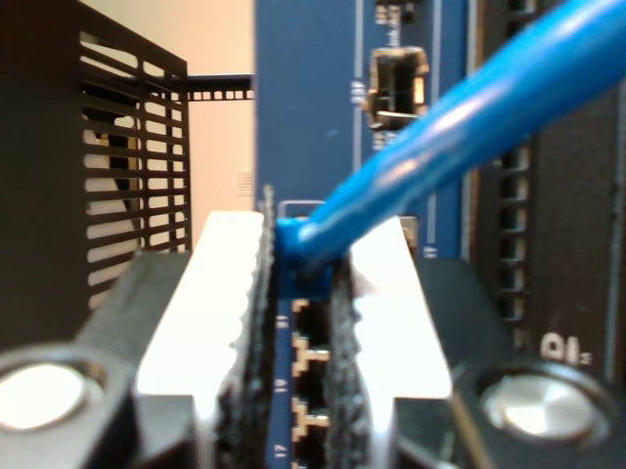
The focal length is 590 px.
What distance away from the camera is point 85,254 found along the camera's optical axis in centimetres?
35.9

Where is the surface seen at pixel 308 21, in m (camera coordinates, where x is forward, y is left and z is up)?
(0.120, 0.002, 0.042)

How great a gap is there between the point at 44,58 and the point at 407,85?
25.7cm

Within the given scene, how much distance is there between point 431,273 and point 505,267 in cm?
3.0

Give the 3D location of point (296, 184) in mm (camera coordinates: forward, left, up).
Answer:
(124, 5, 10)

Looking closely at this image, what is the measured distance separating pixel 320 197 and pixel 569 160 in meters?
0.048

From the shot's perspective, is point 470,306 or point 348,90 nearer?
point 470,306

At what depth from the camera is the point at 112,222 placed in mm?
392

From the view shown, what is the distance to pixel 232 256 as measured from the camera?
0.094 metres

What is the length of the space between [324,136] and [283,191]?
0.047 feet

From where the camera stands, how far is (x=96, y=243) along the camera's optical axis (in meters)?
0.370

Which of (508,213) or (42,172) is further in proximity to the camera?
(42,172)

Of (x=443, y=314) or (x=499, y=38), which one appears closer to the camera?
(x=443, y=314)

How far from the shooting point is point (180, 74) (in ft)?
1.683

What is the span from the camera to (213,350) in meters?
0.072

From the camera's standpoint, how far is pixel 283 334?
0.135 meters

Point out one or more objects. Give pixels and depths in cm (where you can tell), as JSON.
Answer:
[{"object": "blue switch", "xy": [313, 99], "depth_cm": 12.2}, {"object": "bright blue cable", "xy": [469, 116]}]

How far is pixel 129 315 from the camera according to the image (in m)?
0.079
